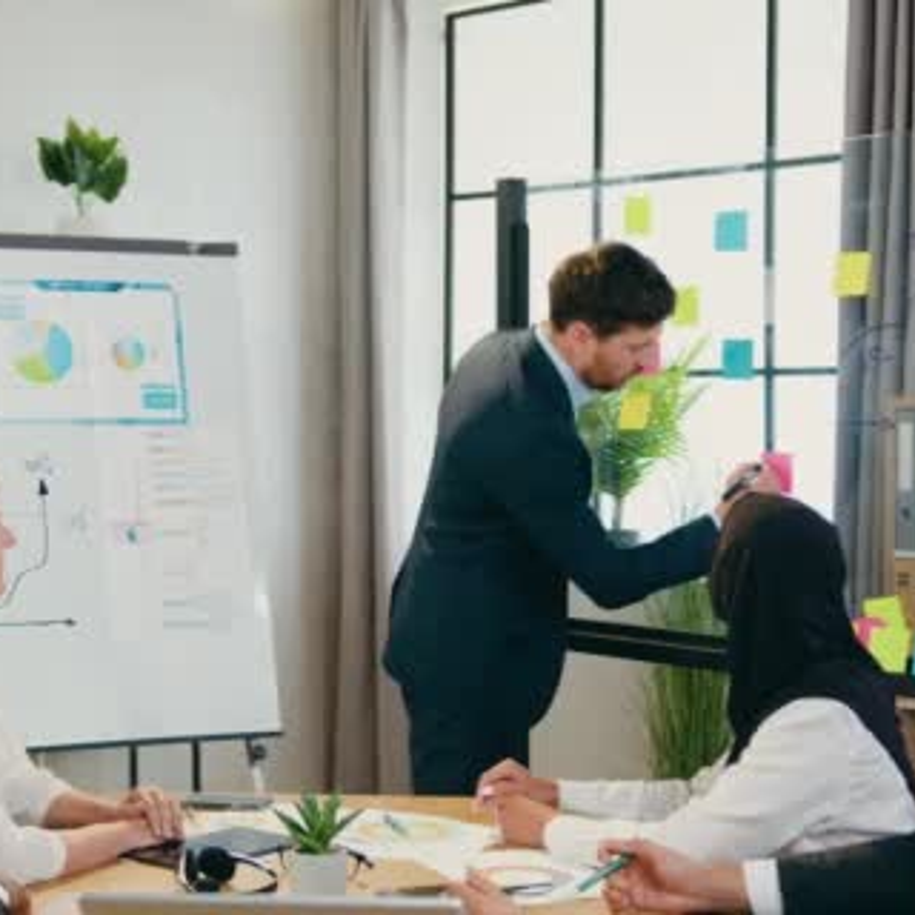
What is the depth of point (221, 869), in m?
2.615
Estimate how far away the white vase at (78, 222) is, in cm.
522.7
